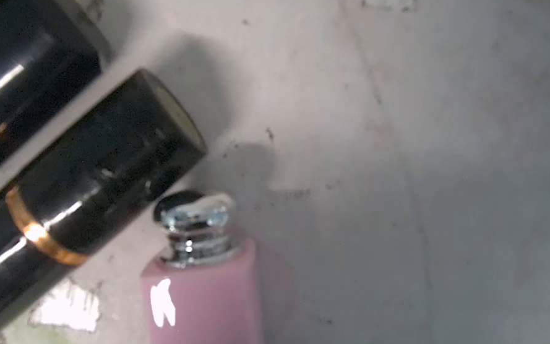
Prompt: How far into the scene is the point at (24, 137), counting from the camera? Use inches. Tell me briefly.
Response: Looking through the camera, the point at (24, 137) is about 2.9in away.

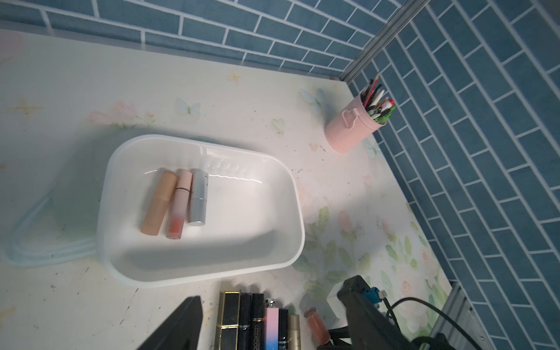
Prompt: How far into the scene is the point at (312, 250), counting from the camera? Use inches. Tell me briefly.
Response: Looking through the camera, the point at (312, 250) is about 14.7in away.

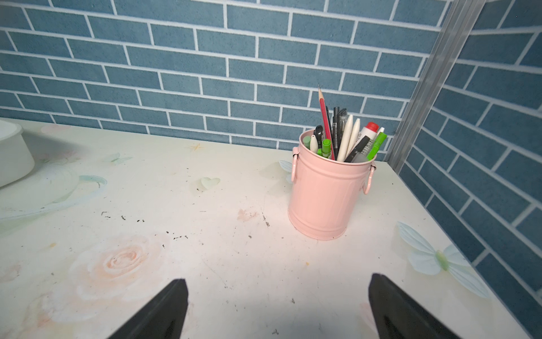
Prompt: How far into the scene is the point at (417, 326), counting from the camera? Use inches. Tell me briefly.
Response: Looking through the camera, the point at (417, 326) is about 2.5in away.

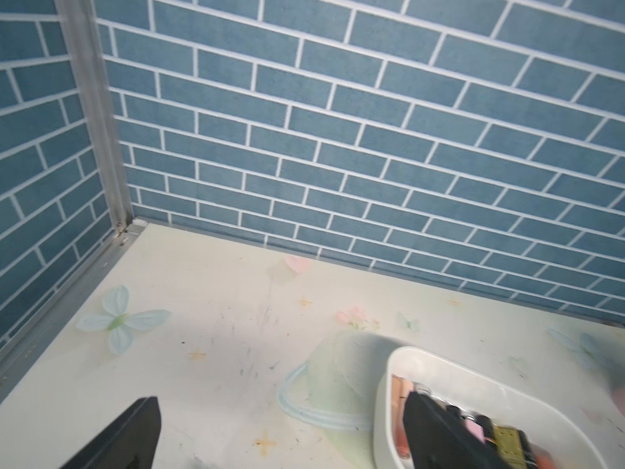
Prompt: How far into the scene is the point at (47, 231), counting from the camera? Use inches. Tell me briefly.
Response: Looking through the camera, the point at (47, 231) is about 14.4in away.

